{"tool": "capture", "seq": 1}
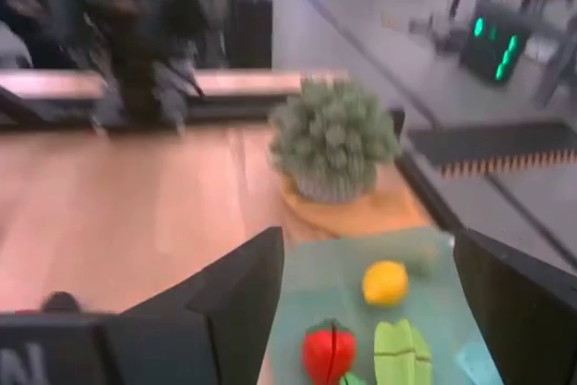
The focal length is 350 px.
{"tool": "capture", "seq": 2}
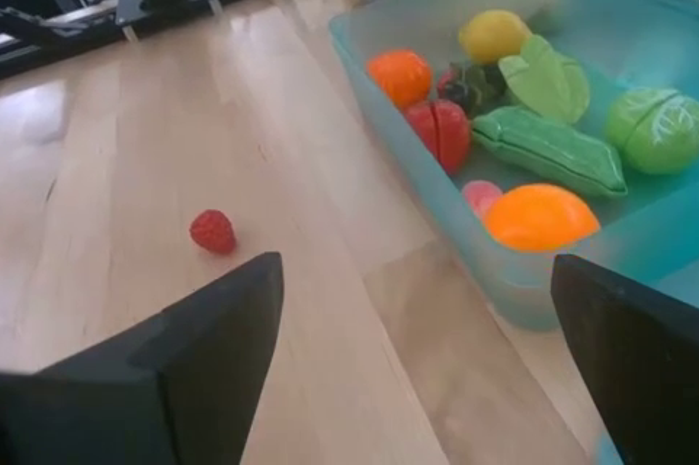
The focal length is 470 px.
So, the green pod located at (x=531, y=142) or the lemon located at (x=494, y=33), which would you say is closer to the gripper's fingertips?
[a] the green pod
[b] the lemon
a

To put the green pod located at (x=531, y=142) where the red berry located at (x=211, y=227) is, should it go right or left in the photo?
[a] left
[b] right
a

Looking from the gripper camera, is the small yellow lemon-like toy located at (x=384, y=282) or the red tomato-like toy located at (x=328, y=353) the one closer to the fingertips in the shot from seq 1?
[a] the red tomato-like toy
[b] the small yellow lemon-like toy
a

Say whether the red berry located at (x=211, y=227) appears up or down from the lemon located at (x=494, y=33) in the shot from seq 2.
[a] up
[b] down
b

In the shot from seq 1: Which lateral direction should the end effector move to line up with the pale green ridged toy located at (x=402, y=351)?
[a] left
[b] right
b

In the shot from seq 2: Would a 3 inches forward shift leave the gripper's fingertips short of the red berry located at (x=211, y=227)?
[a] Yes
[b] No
a

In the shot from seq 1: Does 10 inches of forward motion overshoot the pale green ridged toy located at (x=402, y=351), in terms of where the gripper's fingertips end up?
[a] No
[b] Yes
b

